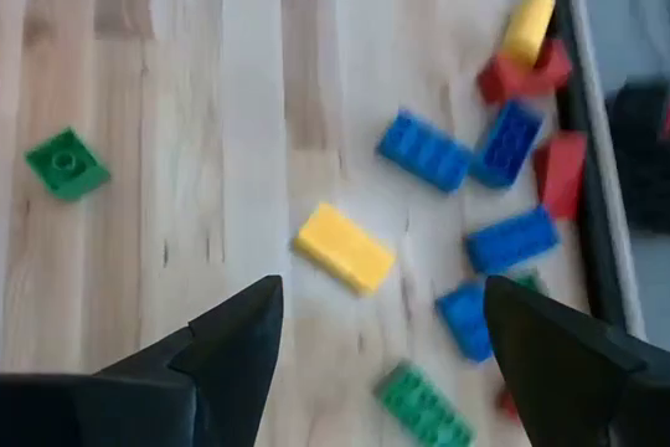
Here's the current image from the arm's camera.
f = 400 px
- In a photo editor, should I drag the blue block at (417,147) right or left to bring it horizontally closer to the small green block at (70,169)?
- Left
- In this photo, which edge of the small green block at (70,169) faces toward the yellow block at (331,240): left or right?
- Right
